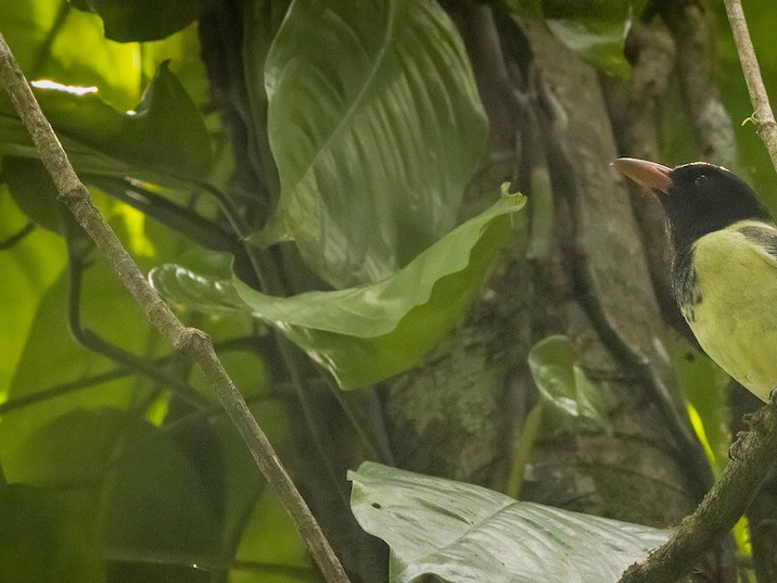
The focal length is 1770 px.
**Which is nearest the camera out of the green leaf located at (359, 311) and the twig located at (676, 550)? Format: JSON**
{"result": "twig"}

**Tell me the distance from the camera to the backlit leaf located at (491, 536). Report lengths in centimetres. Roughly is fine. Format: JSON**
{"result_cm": 63}

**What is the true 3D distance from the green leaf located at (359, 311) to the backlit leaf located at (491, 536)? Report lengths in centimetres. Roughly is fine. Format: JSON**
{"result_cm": 13}

